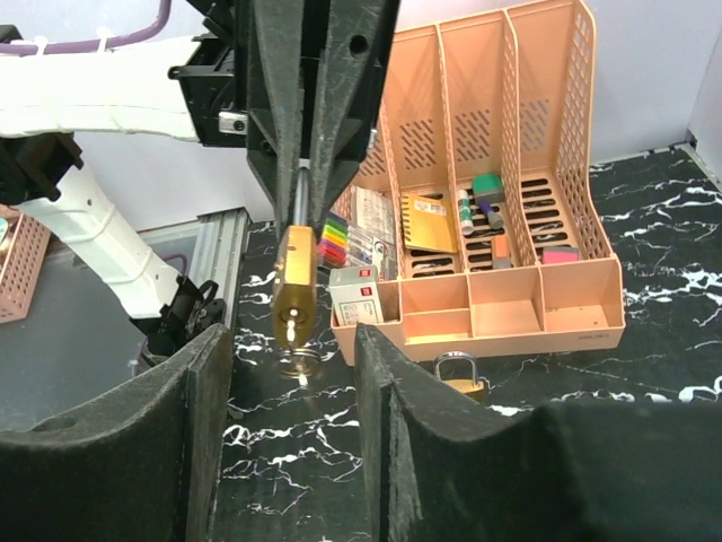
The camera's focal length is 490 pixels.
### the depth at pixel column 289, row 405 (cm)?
61.8 cm

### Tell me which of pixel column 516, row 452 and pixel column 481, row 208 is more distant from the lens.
pixel column 481, row 208

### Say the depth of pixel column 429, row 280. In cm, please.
59.7 cm

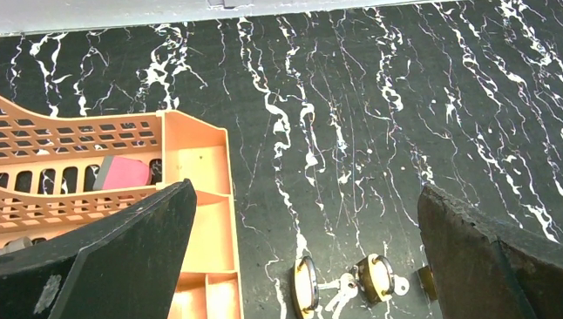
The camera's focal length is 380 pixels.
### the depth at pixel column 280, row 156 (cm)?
48.2 cm

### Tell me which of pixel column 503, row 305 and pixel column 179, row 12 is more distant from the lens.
pixel column 179, row 12

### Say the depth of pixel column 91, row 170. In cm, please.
45.5 cm

